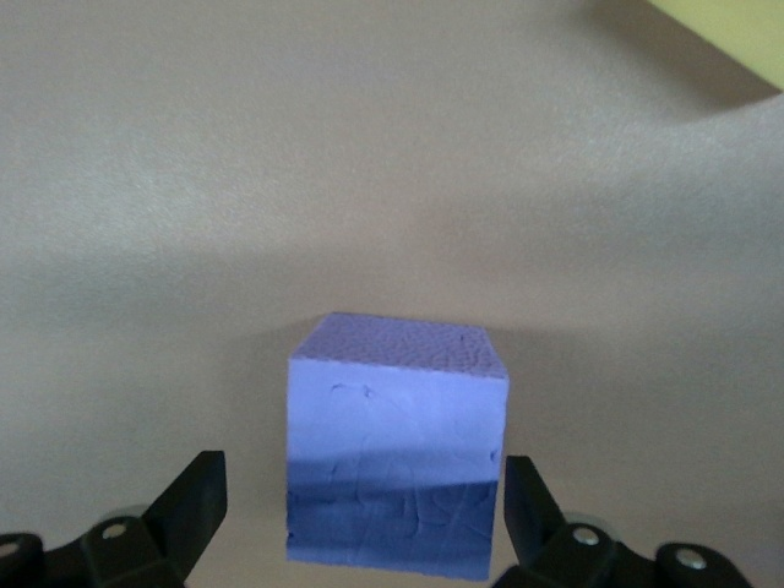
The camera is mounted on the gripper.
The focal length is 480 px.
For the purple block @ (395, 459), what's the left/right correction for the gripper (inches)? 0.4 in to the right
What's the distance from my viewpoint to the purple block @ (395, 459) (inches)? 4.9 in
